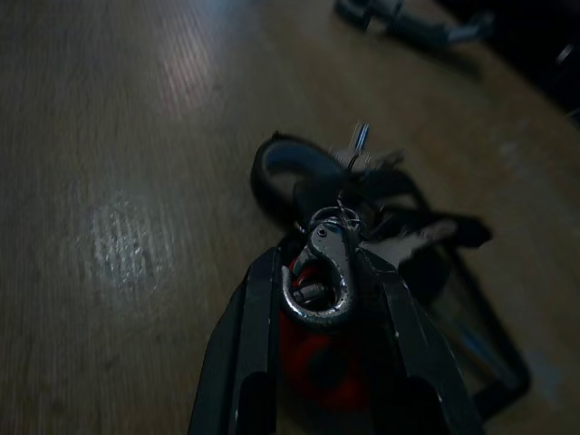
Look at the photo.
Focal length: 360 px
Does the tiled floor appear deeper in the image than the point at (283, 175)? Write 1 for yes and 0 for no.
No tiled floor in view, so I can't say.
Range to the point at (100, 43), in centimeters?
19.1 centimetres
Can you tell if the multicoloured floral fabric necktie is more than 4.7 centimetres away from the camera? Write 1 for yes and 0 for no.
I can't find the multicoloured floral fabric necktie in this picture.
